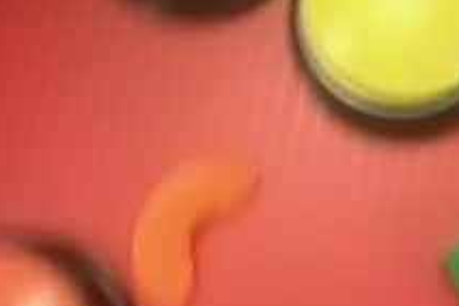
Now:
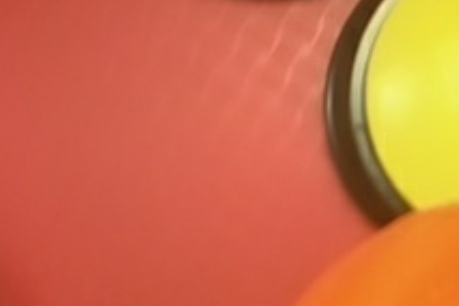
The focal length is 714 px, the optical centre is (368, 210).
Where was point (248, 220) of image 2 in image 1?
[279, 161]
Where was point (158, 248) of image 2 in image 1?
[227, 202]
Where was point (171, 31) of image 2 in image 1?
[186, 61]
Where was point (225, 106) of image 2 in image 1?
[237, 94]
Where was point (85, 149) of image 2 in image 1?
[158, 157]
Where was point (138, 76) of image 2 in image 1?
[176, 97]
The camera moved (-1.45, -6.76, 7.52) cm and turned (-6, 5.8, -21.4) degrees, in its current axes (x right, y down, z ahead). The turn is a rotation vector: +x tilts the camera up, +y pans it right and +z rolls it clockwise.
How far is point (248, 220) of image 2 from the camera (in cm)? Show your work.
Same point in image 1: (279, 161)
Lens distortion: small
Corrected for the turn = (279, 161) rotated by (6, -5.8, 21.4) degrees = (243, 41)
Disparity in y = 41 - 220 = -179 px
Pixels from centre = 41 - 210 = -169 px
Depth = (focal length * move down - pixels from centre * move ahead) / disparity = (714 * (-6.76) - (-169) * 7.52) / (-179) = (-4826.64 - (-1270.88)) / (-179) = -3555.76 / (-179) = 19.9 cm
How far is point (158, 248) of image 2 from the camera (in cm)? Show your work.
Same point in image 1: (227, 202)
Lens distortion: small
Corrected for the turn = (227, 202) rotated by (6, -5.8, 21.4) degrees = (177, 61)
Disparity in y = 61 - 248 = -187 px
Pixels from centre = 61 - 210 = -149 px
Depth = (focal length * move down - pixels from centre * move ahead) / disparity = (714 * (-6.76) - (-149) * 7.52) / (-187) = (-4826.64 - (-1120.48)) / (-187) = -3706.16 / (-187) = 19.8 cm
